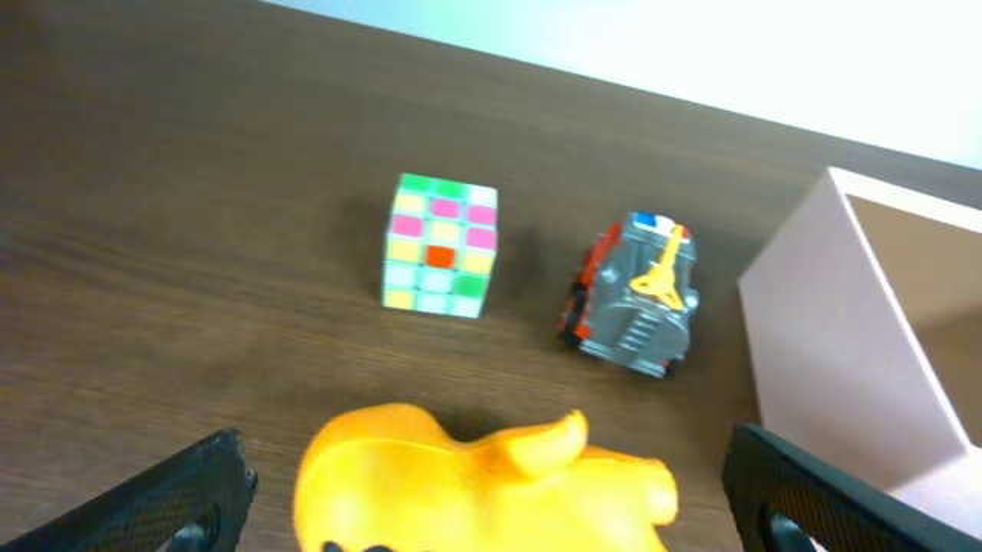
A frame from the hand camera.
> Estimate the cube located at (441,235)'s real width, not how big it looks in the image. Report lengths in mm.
55 mm.
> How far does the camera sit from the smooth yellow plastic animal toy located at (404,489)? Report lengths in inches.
6.1 in.
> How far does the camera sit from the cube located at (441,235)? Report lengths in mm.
255 mm.
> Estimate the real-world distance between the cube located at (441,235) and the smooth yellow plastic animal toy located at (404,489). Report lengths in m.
0.132 m.
